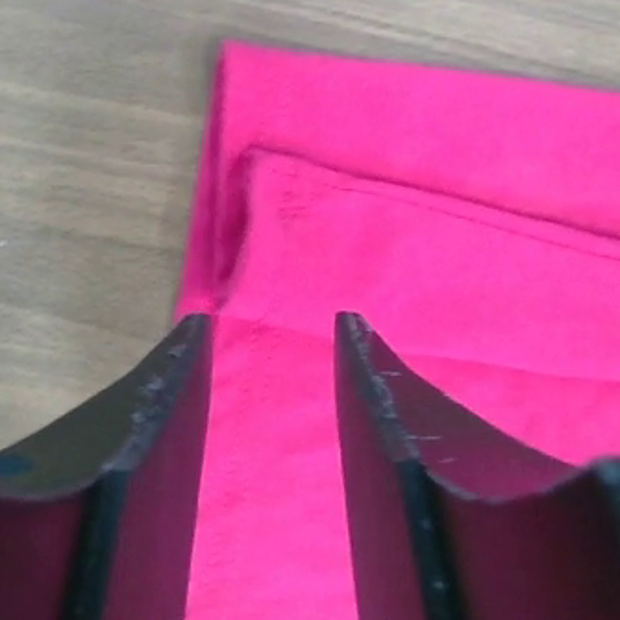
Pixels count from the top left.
To center on the pink fabric @ (619, 272), the arm must translate right.
In the pointing direction, the distance still to close between the jaws and the pink fabric @ (619, 272) is 0.064 meters.
